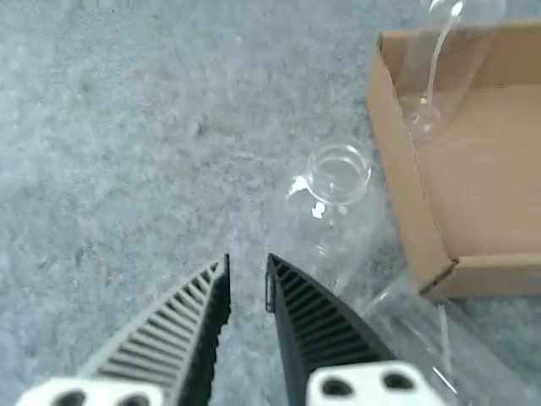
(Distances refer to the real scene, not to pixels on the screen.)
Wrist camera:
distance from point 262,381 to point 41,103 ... 11.5 in
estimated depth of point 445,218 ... 10.0 in
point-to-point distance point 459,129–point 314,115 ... 4.3 in
